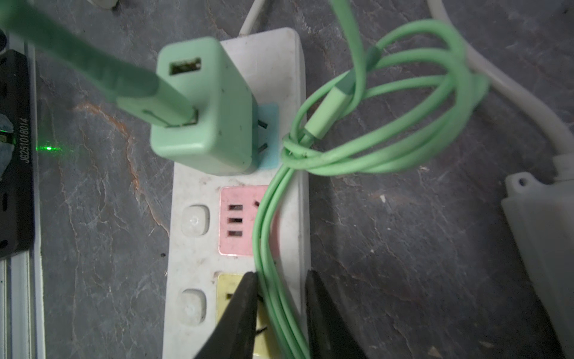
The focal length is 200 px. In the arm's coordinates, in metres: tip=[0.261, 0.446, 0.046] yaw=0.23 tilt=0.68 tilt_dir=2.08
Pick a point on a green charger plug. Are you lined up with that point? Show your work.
Green charger plug: at (202, 105)
Spot straight below the gripper: (279, 286)
Error right in the image ≈ -0.016 m
Error up in the image ≈ 0.065 m
Image right, in the arm's axes = (cos(yaw), sin(yaw)) = (cos(0.23), sin(0.23)) = (0.974, 0.228)
Image up, in the arm's axes = (-sin(yaw), cos(yaw)) = (-0.228, 0.974)
Move = error right * image right + error up * image up = -0.016 * (0.974, 0.228) + 0.065 * (-0.228, 0.974) = (-0.030, 0.060) m
Goal = tip + move = (0.261, 0.446) + (-0.030, 0.060) = (0.231, 0.506) m
Distance to move = sqrt((-0.030)^2 + 0.060^2) = 0.067 m
Lined up (within 0.02 m)? 0.067 >= 0.02, so no
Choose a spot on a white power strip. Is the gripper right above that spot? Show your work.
White power strip: at (192, 186)
Spot straight below the gripper: (279, 286)
Error right in the image ≈ -0.052 m
Error up in the image ≈ 0.046 m
Image right, in the arm's axes = (cos(yaw), sin(yaw)) = (cos(0.23), sin(0.23)) = (0.974, 0.228)
Image up, in the arm's axes = (-sin(yaw), cos(yaw)) = (-0.228, 0.974)
Move = error right * image right + error up * image up = -0.052 * (0.974, 0.228) + 0.046 * (-0.228, 0.974) = (-0.061, 0.033) m
Goal = tip + move = (0.261, 0.446) + (-0.061, 0.033) = (0.200, 0.479) m
Distance to move = sqrt((-0.061)^2 + 0.033^2) = 0.069 m
Lined up (within 0.02 m)? 0.069 >= 0.02, so no
